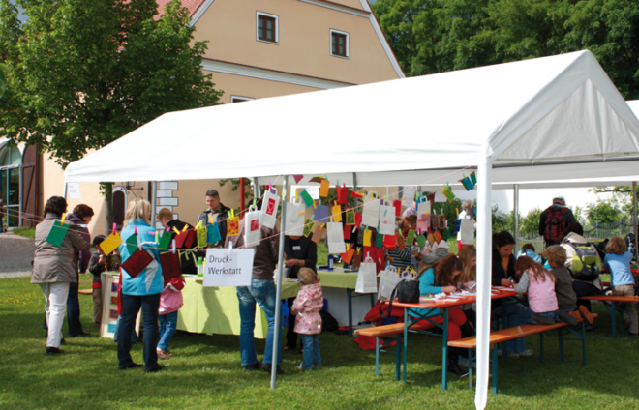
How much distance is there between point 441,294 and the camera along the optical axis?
16.7ft

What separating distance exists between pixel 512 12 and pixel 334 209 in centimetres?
2349

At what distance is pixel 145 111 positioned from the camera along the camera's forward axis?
40.6ft

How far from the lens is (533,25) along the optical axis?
25.7 m

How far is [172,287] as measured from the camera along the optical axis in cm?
570

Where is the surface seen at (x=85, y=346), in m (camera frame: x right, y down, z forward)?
(-2.41, 1.46, 6.11)

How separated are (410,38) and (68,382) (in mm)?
29404

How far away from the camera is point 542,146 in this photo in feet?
18.1

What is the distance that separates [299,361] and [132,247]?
6.23 ft

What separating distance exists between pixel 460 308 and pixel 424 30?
89.5 feet

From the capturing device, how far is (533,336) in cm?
675

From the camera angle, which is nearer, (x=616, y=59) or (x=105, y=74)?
(x=105, y=74)

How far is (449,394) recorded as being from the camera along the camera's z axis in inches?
179

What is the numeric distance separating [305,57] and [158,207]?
6930 millimetres

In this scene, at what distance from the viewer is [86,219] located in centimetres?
614

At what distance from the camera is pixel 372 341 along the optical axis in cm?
605

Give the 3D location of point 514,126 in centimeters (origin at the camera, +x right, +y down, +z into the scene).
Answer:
(126, -51, 383)

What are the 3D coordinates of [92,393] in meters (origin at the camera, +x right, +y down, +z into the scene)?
(-1.77, 1.47, 4.61)

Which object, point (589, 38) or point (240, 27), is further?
point (589, 38)

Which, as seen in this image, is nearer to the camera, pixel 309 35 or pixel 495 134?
pixel 495 134

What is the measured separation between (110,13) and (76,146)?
2.81m

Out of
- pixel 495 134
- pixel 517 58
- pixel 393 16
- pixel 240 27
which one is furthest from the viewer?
pixel 393 16

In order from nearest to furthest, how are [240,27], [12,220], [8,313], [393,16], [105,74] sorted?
[8,313] < [105,74] < [240,27] < [12,220] < [393,16]
